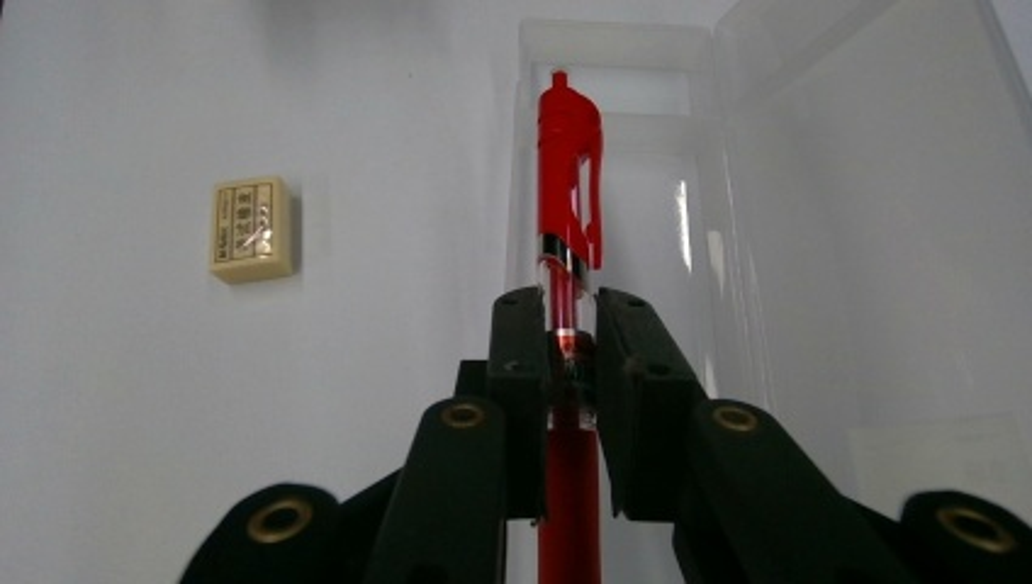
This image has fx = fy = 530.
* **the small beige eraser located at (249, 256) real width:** 2.4 cm
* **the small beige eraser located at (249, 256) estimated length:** 3.4 cm
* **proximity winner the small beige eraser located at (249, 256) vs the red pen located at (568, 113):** the red pen
